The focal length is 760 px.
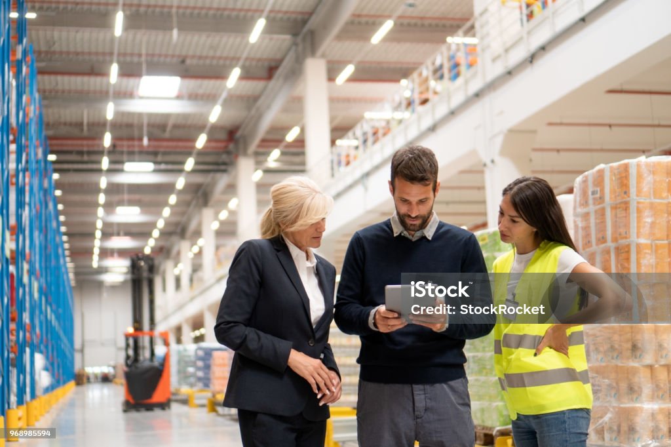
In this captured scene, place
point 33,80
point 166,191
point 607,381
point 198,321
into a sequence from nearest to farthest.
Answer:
point 607,381 < point 33,80 < point 166,191 < point 198,321

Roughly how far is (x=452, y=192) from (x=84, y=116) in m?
14.4

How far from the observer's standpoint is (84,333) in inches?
2458

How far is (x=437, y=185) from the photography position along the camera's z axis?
2.73 m

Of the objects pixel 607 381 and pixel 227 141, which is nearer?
pixel 607 381

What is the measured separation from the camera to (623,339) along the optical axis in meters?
5.05

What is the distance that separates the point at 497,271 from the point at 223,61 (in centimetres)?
2187

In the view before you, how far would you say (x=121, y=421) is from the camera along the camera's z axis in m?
16.8

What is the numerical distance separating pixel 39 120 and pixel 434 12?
10.8 meters

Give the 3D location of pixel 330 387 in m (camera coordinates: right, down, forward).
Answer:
(-0.02, 0.59, 2.73)

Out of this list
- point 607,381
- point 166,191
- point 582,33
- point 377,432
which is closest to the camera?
point 377,432

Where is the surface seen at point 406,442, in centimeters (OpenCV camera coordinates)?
(25, 76, 263)

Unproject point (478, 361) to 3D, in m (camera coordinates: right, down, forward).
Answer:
(1.20, 1.16, 6.42)

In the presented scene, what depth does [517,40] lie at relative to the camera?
12.7 metres

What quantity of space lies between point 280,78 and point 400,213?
899 inches

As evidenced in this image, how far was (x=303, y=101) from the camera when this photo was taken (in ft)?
89.1

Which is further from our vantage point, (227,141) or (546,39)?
(227,141)

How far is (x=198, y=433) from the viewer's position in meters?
13.1

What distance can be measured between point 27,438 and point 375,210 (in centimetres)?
1096

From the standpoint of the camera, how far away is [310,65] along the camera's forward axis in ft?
73.0

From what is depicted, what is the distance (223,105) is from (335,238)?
6945mm

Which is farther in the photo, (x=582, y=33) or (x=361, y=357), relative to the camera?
(x=582, y=33)

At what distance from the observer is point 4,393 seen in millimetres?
8797
